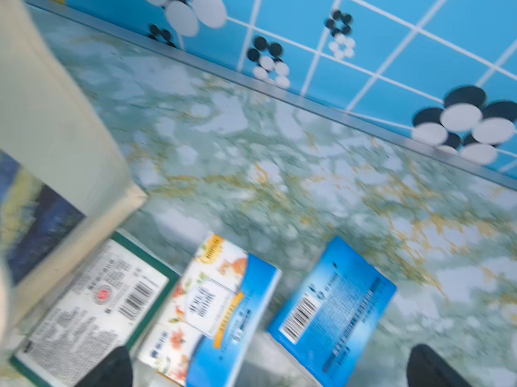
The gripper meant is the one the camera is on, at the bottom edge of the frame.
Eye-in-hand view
Query: How much further along its pointing direction must the tool tip go to reach the level of the blue-and-white pack at (324,326)?
Result: 6.7 inches
Query: Looking at this frame, should the TCP go left to align with the blue-and-white pack at (324,326)? Write 1 for yes and 0 for no.
Result: 0
